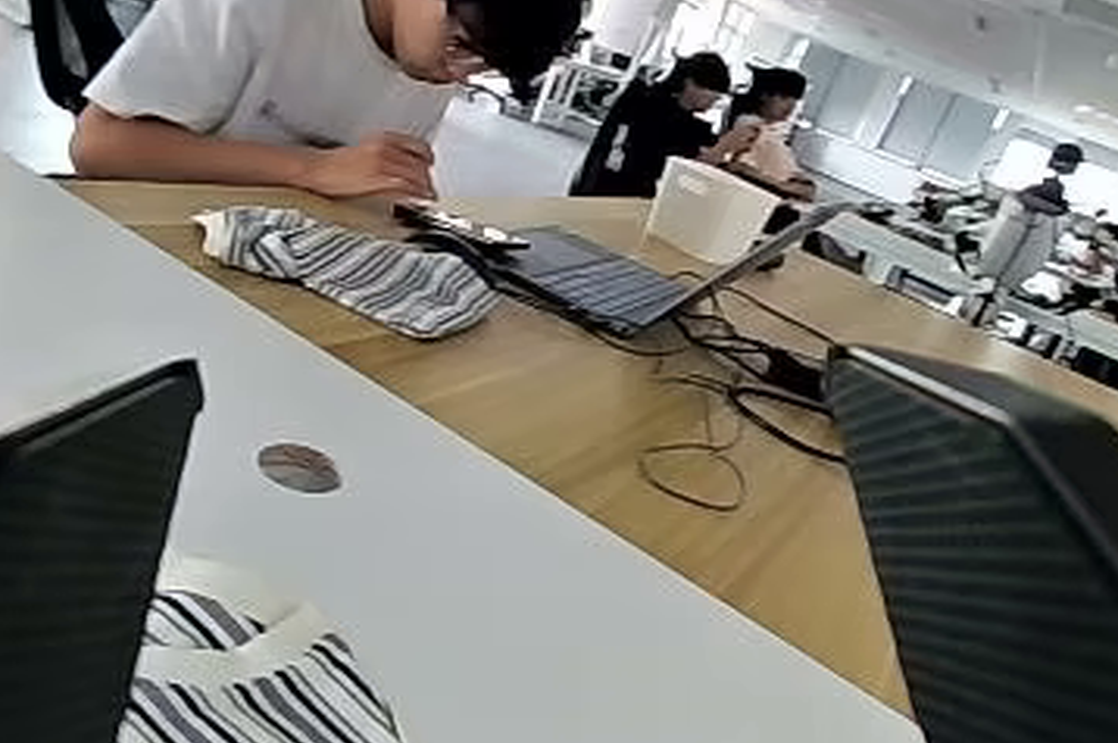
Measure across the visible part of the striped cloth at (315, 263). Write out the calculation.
Real size ≈ 23.6 cm
Opposite edges: (204, 232), (487, 311)
Apparent size = √((487 - 204)² + (311 - 232)²) = 294 px
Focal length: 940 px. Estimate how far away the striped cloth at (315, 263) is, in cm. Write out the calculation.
Distance from the camera = focal length · real size / apparent size = 940 · 23.6 / 294 = 75.5 cm
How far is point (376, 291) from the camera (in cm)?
76.1
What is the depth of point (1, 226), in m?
0.626
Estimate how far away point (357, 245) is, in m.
0.807
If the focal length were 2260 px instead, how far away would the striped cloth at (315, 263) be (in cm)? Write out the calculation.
Distance from the camera = focal length · real size / apparent size = 2260 · 23.6 / 294 = 181.4 cm
